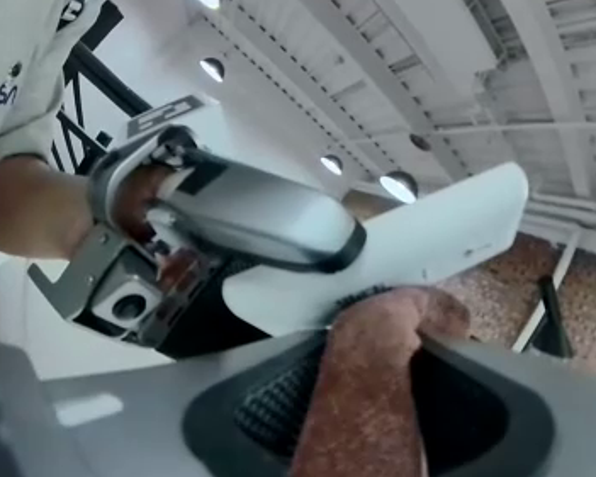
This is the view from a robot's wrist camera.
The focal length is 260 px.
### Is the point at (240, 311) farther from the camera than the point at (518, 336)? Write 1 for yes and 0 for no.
0

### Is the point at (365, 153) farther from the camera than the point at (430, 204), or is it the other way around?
For the point at (365, 153) versus the point at (430, 204), the deeper object is the point at (365, 153).

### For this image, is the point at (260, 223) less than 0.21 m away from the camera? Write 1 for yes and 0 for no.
1

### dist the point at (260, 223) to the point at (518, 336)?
The point at (518, 336) lies at a distance from the point at (260, 223) of about 2.87 m.

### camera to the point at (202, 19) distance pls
From where the picture was taken, the point at (202, 19) is about 4.40 m away.

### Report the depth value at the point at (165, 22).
From where the picture was taken, the point at (165, 22) is about 4.12 m away.

